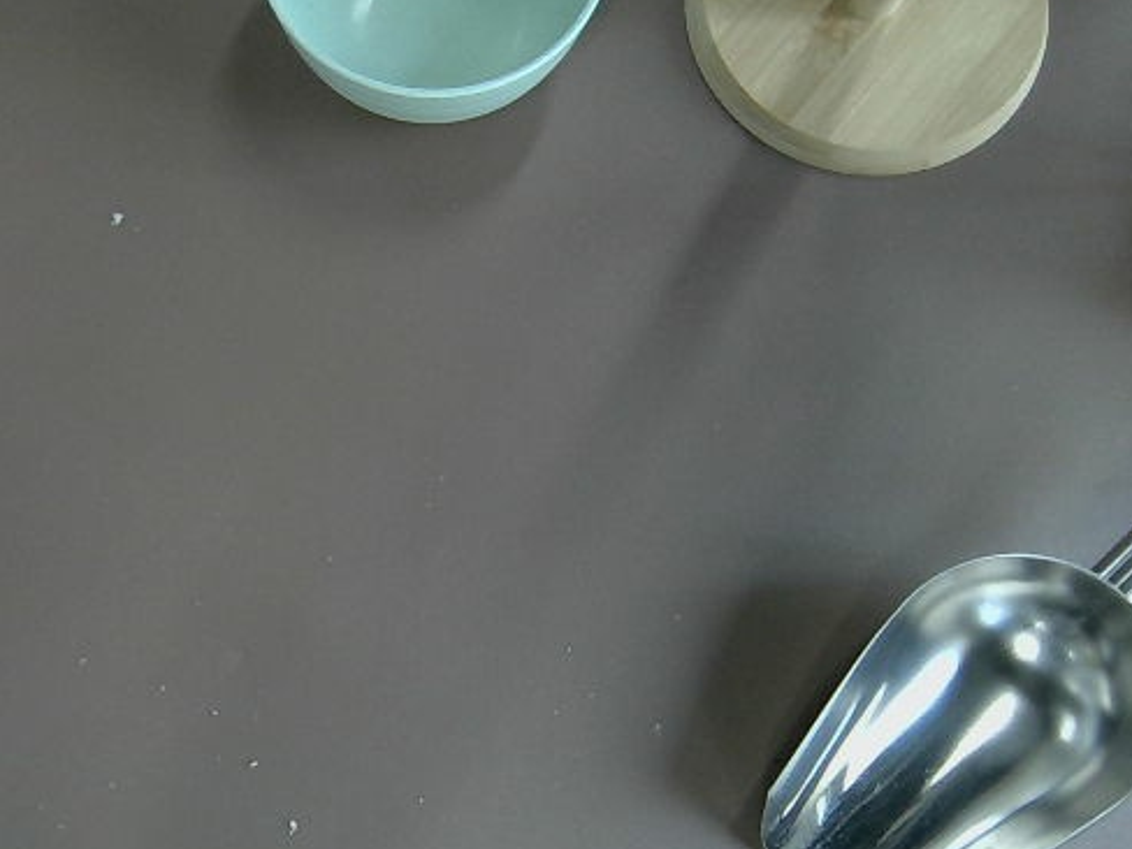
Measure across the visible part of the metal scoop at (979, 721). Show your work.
Actual size ≈ 9.5 cm
Opposite edges: (903, 607), (1060, 842)
Apparent size = √((1060 - 903)² + (842 - 607)²) = 283 px
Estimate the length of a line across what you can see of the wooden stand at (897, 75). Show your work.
Actual size ≈ 13.5 cm
Opposite edges: (704, 75), (1035, 75)
Apparent size = 1035 - 704 = 331 px
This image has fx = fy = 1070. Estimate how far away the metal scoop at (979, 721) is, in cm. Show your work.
Distance = focal length × actual size / apparent size = 1070 × 9.5 / 283 = 35.9 cm
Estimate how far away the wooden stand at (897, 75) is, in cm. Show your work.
Distance = focal length × actual size / apparent size = 1070 × 13.5 / 331 = 43.6 cm
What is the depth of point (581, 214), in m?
0.44
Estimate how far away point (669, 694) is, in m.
0.41
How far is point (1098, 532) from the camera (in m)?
0.42
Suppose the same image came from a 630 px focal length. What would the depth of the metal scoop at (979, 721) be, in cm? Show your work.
Distance = focal length × actual size / apparent size = 630 × 9.5 / 283 = 21.1 cm
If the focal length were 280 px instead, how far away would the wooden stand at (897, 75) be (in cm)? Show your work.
Distance = focal length × actual size / apparent size = 280 × 13.5 / 331 = 11.4 cm
